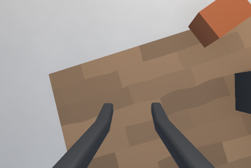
Getting the fingertips onto the block @ <221, 17> requires moving 9 centimeters right, 7 centimeters up and 7 centimeters forward.
